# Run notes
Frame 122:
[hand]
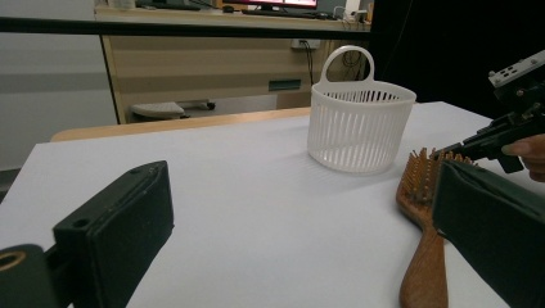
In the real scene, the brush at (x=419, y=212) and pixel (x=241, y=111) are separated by two hundred two centimetres, point to point.
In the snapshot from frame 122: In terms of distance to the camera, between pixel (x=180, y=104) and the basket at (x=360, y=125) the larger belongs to pixel (x=180, y=104).
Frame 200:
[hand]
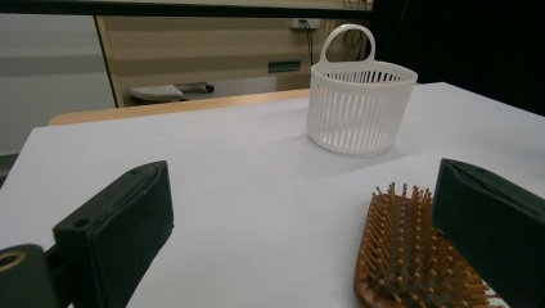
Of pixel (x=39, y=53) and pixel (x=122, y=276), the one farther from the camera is pixel (x=39, y=53).
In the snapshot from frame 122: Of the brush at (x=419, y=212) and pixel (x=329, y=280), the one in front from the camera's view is pixel (x=329, y=280).
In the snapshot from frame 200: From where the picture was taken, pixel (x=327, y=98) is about thirty-two centimetres away.
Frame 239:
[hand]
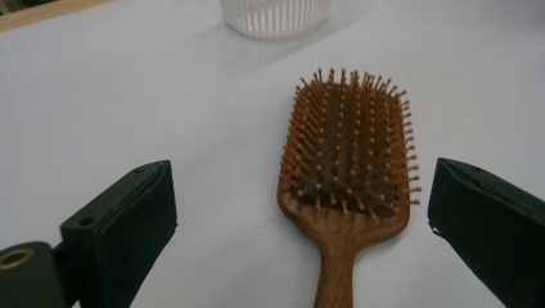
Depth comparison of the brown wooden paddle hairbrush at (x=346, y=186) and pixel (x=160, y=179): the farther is the brown wooden paddle hairbrush at (x=346, y=186).
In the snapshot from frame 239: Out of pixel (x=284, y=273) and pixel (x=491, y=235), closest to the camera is pixel (x=491, y=235).
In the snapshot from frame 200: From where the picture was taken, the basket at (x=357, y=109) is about thirty-one centimetres away.
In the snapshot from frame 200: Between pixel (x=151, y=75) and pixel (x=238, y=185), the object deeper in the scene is pixel (x=151, y=75).
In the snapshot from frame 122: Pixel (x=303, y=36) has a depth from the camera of one hundred twenty-six centimetres.
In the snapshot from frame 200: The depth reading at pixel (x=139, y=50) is one hundred twenty-six centimetres.
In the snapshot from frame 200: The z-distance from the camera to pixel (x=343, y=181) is thirty centimetres.
